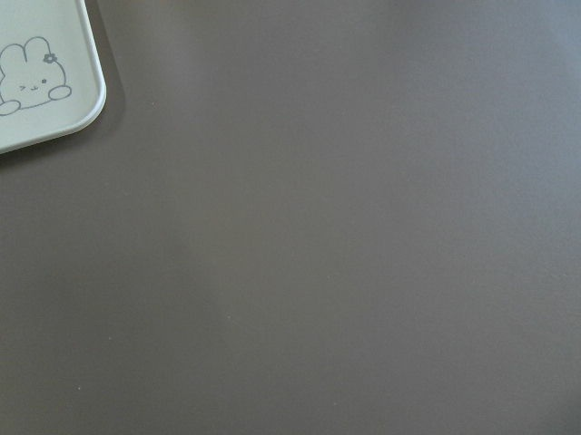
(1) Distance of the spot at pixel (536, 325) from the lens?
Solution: 29.6cm.
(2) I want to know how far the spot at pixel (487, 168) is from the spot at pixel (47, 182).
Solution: 33.3cm.
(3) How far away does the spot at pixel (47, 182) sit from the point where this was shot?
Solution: 31.6cm.
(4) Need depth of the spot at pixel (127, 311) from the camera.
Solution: 29.5cm.
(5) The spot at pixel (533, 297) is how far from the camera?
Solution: 30.1cm.
